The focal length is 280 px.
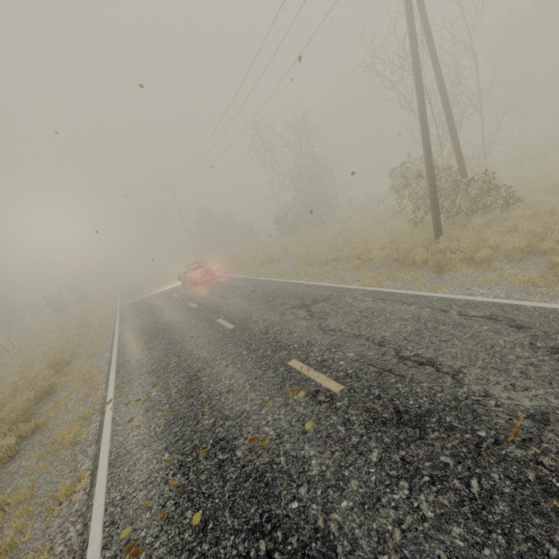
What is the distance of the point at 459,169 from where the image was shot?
11508 millimetres

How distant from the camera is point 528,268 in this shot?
648cm

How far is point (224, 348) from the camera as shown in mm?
7461

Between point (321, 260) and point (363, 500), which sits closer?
point (363, 500)

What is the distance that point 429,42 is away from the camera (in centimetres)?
998

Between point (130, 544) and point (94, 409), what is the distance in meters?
4.74

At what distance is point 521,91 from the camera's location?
27.3 meters

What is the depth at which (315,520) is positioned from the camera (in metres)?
2.75

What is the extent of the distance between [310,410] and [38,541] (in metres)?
4.29

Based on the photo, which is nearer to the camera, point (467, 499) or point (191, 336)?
point (467, 499)

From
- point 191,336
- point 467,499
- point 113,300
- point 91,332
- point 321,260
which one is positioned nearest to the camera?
point 467,499

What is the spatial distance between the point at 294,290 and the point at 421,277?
14.0 feet

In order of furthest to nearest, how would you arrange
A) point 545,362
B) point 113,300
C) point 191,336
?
point 113,300
point 191,336
point 545,362

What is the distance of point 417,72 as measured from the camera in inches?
369

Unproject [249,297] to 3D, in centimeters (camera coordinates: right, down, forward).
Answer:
(-124, 74, 1152)

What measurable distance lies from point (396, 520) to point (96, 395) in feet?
28.0

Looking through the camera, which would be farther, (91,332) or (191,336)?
(91,332)

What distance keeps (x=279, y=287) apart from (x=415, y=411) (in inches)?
328

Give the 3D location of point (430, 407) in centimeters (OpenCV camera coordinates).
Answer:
(189, 160, 350)

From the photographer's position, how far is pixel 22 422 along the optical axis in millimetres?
7645

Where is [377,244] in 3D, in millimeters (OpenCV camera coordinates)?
(4411, -1588, 12547)

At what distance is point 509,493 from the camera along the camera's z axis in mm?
2400
